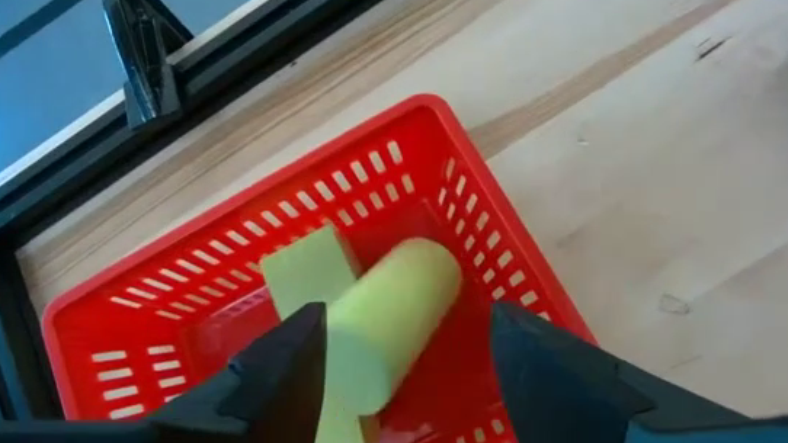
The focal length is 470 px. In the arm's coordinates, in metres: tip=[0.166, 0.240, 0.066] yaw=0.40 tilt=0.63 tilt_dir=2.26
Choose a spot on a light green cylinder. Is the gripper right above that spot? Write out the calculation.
Light green cylinder: pixel (390, 320)
Where the gripper would land: (432, 337)
Error right in the image ≈ -0.012 m
Error up in the image ≈ 0.005 m
Image right, in the arm's axes = (cos(yaw), sin(yaw)) = (cos(0.40), sin(0.40)) = (0.921, 0.389)
Image up, in the arm's axes = (-sin(yaw), cos(yaw)) = (-0.389, 0.921)
Move = error right * image right + error up * image up = -0.012 * (0.921, 0.389) + 0.005 * (-0.389, 0.921) = (-0.013, 0.000) m
Target = tip + move = (0.166, 0.240) + (-0.013, 0.000) = (0.153, 0.240) m
Length of the move = sqrt((-0.013)^2 + 0.000^2) = 0.013 m
Lined up (within 0.02 m)? 0.013 < 0.02, so yes
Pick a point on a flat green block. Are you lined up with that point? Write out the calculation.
Flat green block: pixel (303, 269)
Where the gripper would land: (432, 337)
Error right in the image ≈ -0.046 m
Error up in the image ≈ 0.026 m
Image right, in the arm's axes = (cos(yaw), sin(yaw)) = (cos(0.40), sin(0.40)) = (0.921, 0.389)
Image up, in the arm's axes = (-sin(yaw), cos(yaw)) = (-0.389, 0.921)
Move = error right * image right + error up * image up = -0.046 * (0.921, 0.389) + 0.026 * (-0.389, 0.921) = (-0.052, 0.006) m
Target = tip + move = (0.166, 0.240) + (-0.052, 0.006) = (0.114, 0.246) m
Length of the move = sqrt((-0.052)^2 + 0.006^2) = 0.052 m
Lined up (within 0.02 m)? 0.052 >= 0.02, so no
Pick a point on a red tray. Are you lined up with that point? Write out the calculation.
Red tray: pixel (165, 292)
Where the gripper would land: (432, 337)
Error right in the image ≈ -0.102 m
Error up in the image ≈ 0.019 m
Image right, in the arm's axes = (cos(yaw), sin(yaw)) = (cos(0.40), sin(0.40)) = (0.921, 0.389)
Image up, in the arm's axes = (-sin(yaw), cos(yaw)) = (-0.389, 0.921)
Move = error right * image right + error up * image up = -0.102 * (0.921, 0.389) + 0.019 * (-0.389, 0.921) = (-0.101, -0.022) m
Target = tip + move = (0.166, 0.240) + (-0.101, -0.022) = (0.065, 0.218) m
Length of the move = sqrt((-0.101)^2 + (-0.022)^2) = 0.103 m
Lined up (within 0.02 m)? 0.103 >= 0.02, so no
